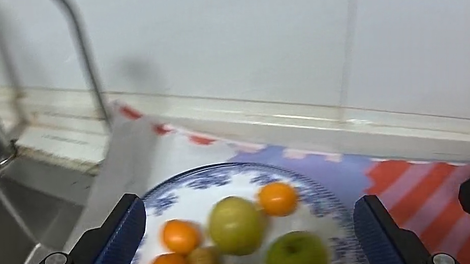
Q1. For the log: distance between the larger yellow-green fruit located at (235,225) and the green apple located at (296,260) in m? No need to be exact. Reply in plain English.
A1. Approximately 0.06 m.

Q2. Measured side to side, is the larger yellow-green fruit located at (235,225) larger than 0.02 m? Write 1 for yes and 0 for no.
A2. 1

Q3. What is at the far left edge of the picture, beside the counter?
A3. A metal sink

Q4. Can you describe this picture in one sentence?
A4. A gripper's dark fingers are above a blue-patterned white plate of green and orange fruit, on a colourful cloth beside a metal sink and a white wall.

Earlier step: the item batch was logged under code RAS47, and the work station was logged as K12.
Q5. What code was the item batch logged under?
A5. RAS47

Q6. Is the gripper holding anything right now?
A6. No, there is nothing between the gripper's fingers.

